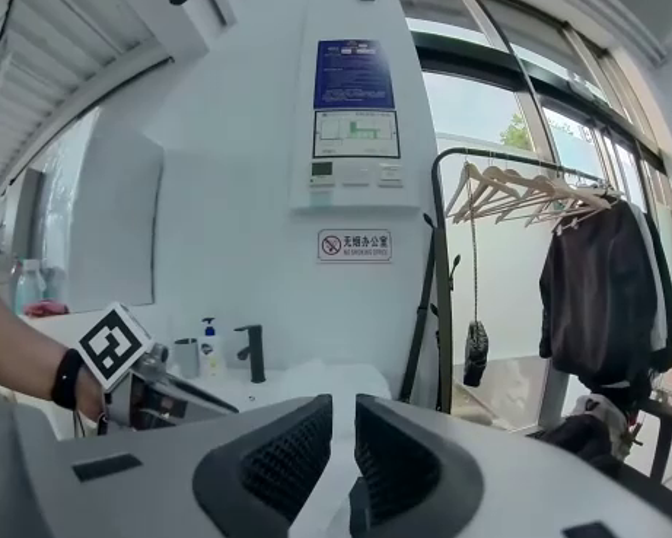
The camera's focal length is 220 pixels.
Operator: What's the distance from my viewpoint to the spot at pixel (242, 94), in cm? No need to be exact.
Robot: 80 cm
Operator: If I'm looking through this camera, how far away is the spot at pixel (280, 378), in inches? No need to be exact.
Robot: 25 in
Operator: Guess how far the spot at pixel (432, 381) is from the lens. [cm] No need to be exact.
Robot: 66 cm
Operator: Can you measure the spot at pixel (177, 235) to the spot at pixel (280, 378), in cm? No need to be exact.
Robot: 68 cm
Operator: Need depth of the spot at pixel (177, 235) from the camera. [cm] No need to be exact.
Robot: 77 cm
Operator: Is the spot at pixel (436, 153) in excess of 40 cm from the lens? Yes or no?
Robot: Yes
